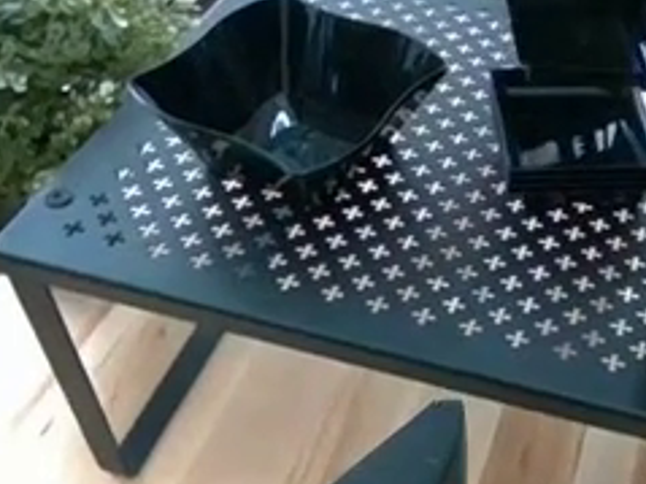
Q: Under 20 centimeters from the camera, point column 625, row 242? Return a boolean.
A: false
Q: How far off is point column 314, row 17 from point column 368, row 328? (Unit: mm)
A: 141 millimeters
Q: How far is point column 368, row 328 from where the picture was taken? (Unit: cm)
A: 28.9 centimeters
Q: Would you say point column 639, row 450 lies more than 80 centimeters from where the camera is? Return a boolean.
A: false
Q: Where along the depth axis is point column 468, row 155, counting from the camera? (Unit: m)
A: 0.349 meters
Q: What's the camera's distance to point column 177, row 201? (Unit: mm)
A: 339 millimeters
